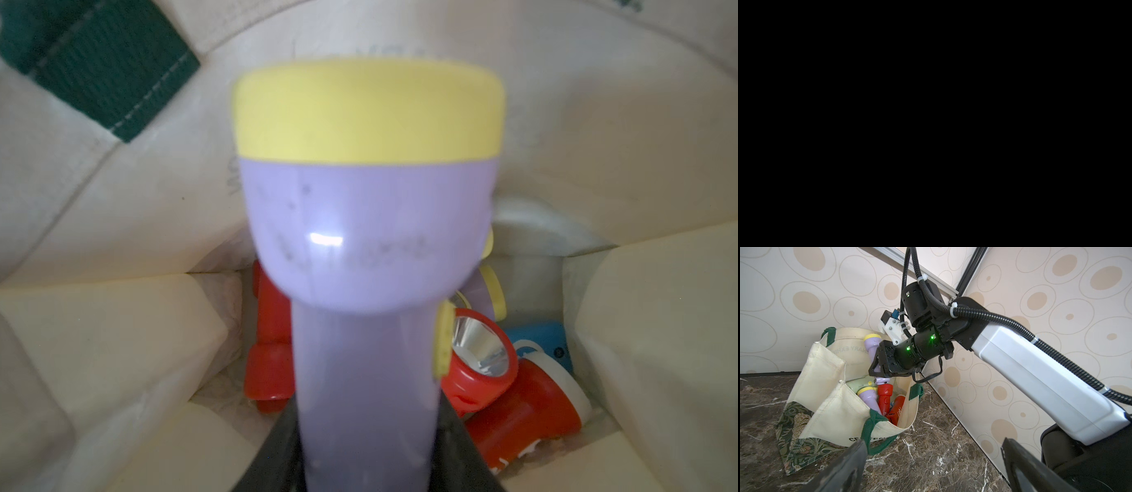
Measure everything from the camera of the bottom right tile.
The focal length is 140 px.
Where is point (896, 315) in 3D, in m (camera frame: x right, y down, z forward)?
(-0.083, -0.115, 0.309)

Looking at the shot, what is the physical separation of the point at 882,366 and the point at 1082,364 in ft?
1.92

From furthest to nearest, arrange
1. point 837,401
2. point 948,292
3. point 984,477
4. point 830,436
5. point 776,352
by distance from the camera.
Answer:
point 948,292, point 984,477, point 776,352, point 830,436, point 837,401

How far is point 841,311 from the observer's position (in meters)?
0.45

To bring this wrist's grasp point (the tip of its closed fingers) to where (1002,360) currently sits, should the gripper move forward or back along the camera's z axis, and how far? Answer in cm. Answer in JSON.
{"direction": "forward", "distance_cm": 9.5}

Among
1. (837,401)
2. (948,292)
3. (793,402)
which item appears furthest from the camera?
(948,292)

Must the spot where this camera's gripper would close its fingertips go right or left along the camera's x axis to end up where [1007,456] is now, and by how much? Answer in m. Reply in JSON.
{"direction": "right", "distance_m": 0.048}

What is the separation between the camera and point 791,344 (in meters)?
0.42

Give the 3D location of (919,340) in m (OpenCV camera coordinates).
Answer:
(-0.027, -0.050, 0.251)

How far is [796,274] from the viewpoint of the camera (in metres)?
0.34

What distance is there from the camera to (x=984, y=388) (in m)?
0.64

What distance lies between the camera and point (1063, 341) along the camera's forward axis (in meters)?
0.45

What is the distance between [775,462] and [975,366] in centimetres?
67.1

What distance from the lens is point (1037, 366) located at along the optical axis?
173mm

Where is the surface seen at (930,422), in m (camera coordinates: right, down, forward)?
(-0.015, 0.200, 0.558)

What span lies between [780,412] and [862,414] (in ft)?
0.93

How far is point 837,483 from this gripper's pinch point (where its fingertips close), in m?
0.06

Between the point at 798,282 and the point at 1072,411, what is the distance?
0.60m

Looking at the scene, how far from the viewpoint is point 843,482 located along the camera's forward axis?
7.2 centimetres

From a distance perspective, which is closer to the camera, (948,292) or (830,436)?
(830,436)

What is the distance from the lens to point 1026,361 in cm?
17.8

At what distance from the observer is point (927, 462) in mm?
430

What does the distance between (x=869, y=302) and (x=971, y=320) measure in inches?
16.99

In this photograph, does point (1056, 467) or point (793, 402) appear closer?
point (1056, 467)

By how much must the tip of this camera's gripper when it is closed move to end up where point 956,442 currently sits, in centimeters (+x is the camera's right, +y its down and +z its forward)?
(9.0, 22.2, 44.9)

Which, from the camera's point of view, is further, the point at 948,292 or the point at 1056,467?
the point at 948,292

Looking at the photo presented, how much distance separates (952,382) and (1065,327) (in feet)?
1.60
